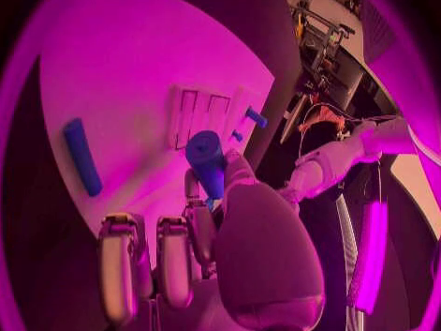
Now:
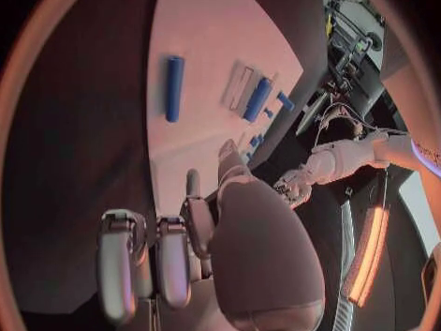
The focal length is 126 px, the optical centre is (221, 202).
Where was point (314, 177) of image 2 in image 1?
[301, 193]
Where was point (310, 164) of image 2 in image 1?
[295, 179]
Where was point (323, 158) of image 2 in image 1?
[309, 169]
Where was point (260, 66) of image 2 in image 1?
[211, 83]
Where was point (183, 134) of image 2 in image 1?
[124, 197]
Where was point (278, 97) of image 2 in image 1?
[247, 114]
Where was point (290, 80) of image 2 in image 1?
[260, 92]
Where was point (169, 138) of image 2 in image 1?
[108, 207]
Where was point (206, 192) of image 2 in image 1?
hidden
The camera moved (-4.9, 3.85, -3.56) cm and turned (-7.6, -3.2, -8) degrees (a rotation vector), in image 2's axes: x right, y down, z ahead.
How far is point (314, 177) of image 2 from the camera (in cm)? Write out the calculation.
Same point in image 1: (301, 193)
Lens distortion: too large to triangulate
Depth ≈ 34.5 cm
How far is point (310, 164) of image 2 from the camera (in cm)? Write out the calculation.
Same point in image 1: (295, 179)
Lens distortion: too large to triangulate
Depth ≈ 35.3 cm
